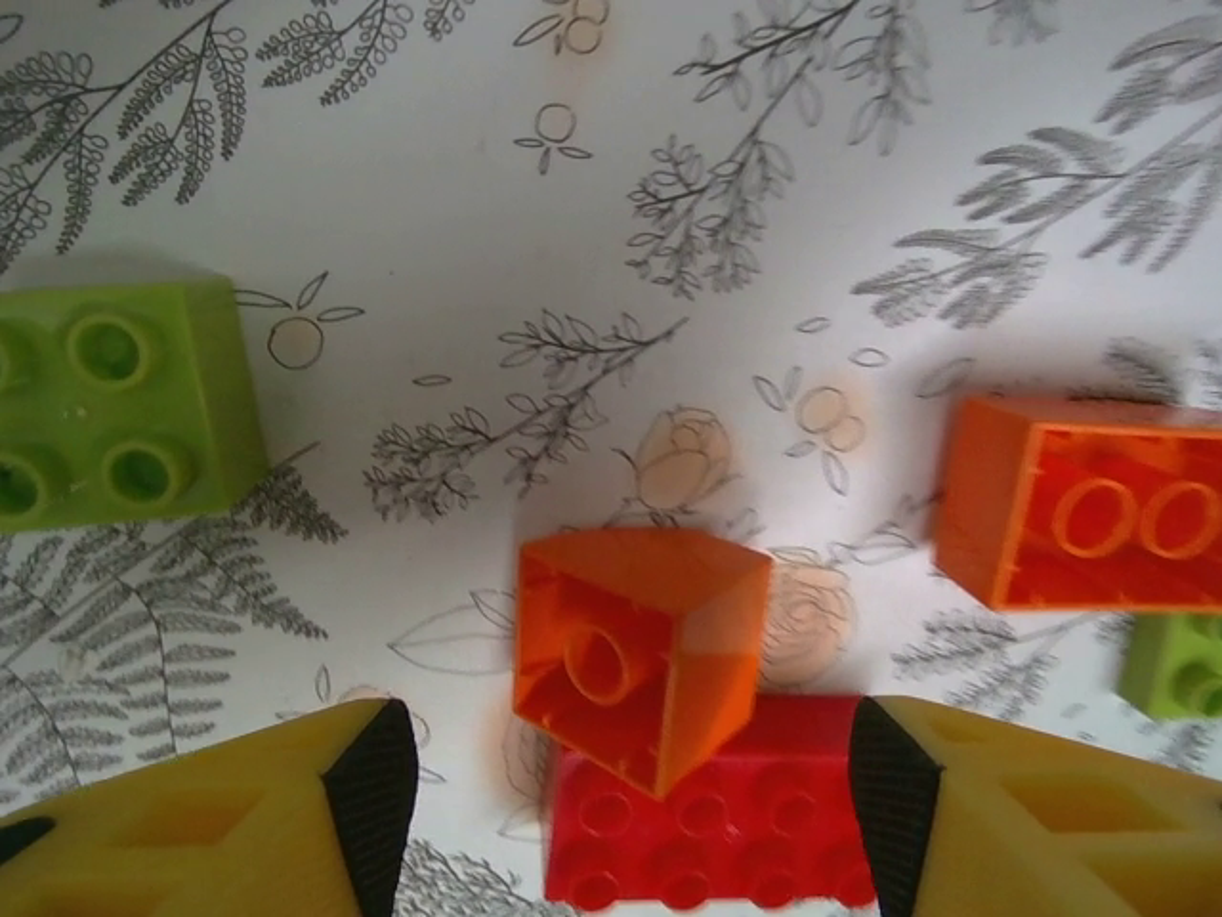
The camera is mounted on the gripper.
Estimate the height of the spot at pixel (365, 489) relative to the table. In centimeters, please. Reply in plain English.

It's 0.0 centimeters up.

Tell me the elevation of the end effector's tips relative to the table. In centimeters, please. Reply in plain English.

I'd estimate 4.2 centimeters.

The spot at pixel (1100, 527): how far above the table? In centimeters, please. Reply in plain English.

It's 2.0 centimeters up.

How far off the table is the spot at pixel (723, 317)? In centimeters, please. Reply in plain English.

Its height is 0.0 centimeters.

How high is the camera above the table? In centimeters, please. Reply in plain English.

The camera is at 12.1 centimeters.

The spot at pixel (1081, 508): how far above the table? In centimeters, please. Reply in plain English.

It's 1.9 centimeters up.

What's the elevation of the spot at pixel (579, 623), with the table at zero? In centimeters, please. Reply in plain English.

Its height is 1.6 centimeters.

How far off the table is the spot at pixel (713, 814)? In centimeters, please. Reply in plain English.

It's 2.1 centimeters up.

